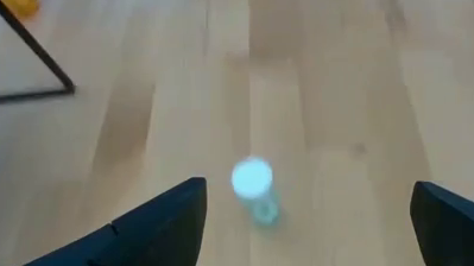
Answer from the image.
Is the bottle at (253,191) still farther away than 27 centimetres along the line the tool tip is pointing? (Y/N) N
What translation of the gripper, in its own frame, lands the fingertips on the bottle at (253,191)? left 2.4 centimetres, down 6.2 centimetres, forward 11.7 centimetres
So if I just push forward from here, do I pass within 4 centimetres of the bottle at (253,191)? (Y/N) N
